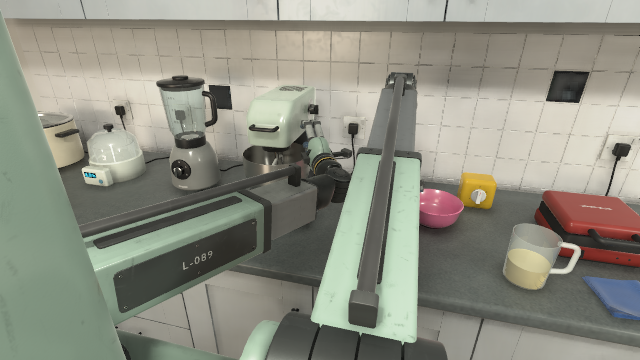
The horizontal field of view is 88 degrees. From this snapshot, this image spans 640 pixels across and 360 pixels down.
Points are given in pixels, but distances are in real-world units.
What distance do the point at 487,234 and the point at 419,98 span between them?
1.640 ft

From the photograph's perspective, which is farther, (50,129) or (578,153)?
(50,129)

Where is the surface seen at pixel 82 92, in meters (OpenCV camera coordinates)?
(-1.064, -0.392, 1.498)

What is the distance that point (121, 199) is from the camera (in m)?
1.121

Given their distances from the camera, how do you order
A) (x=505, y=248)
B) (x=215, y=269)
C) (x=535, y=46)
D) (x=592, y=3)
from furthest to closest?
1. (x=535, y=46)
2. (x=505, y=248)
3. (x=592, y=3)
4. (x=215, y=269)

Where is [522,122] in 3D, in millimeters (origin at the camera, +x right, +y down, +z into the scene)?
(670, -190, 1107)

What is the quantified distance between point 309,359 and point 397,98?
415mm

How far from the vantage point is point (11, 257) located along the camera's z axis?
132 millimetres

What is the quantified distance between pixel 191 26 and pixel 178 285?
1129 millimetres

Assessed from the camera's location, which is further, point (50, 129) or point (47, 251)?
point (50, 129)

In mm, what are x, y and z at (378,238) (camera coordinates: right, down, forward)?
(52, 52, 297)

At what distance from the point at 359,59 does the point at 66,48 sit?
1.253 metres

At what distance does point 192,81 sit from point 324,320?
0.994m

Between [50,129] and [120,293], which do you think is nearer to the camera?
[120,293]

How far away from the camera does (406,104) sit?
60.1cm

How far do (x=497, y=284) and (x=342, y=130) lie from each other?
0.735 m

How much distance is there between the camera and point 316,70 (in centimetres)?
120.2

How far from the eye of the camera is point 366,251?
286 mm

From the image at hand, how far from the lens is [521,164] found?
45.77 inches

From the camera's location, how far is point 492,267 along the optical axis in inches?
32.37

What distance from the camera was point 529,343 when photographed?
755 millimetres

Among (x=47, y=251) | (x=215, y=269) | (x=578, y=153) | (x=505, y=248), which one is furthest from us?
(x=578, y=153)

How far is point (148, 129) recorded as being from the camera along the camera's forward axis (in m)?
1.493
